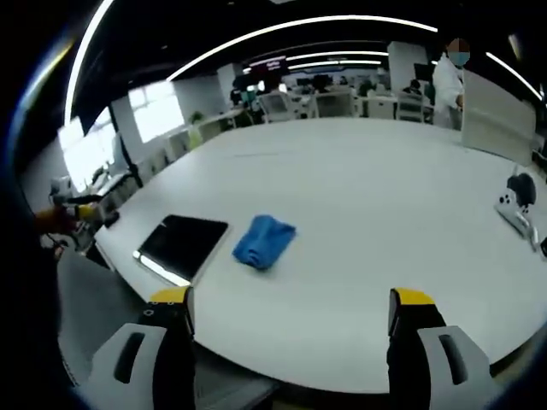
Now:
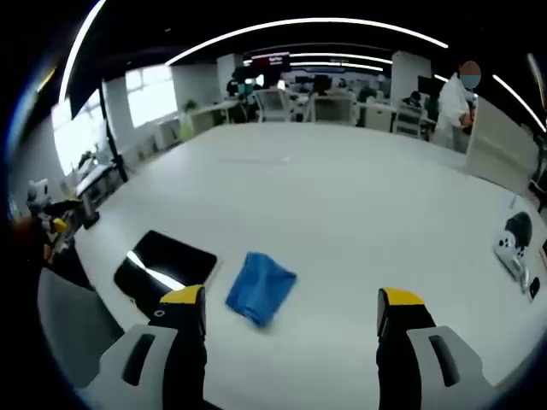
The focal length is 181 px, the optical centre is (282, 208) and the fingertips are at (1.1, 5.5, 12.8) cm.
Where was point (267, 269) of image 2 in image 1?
[270, 226]
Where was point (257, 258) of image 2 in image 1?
[262, 218]
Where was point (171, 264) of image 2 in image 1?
[187, 236]
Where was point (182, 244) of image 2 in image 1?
[197, 220]
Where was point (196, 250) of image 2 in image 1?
[209, 222]
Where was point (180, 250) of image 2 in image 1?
[196, 224]
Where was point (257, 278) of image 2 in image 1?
[260, 230]
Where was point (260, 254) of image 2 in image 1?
[264, 215]
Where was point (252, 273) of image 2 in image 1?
[257, 230]
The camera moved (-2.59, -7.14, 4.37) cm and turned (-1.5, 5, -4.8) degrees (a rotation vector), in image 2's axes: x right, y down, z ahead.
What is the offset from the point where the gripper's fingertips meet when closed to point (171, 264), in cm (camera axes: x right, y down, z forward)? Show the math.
In image 1: (187, 236)
Lens distortion: too large to triangulate
Depth ≈ 26.8 cm
Right of the camera ≈ -19.8 cm
Down from the camera ≈ 10.0 cm
Offset = (right, down, depth) − fingertips = (-19.8, 10.0, 26.8) − (1.1, 5.5, 12.8) = (-20.9, 4.5, 14.0) cm
Is that point where the fingertips would close? no
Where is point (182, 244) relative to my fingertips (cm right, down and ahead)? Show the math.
In image 1: (197, 220)
Lens distortion: too large to triangulate
Depth ≈ 30.5 cm
Right of the camera ≈ -19.1 cm
Down from the camera ≈ 6.9 cm
Offset = (right, down, depth) − fingertips = (-19.1, 6.9, 30.5) − (1.1, 5.5, 12.8) = (-20.2, 1.4, 17.7) cm
Is that point where the fingertips would close? no
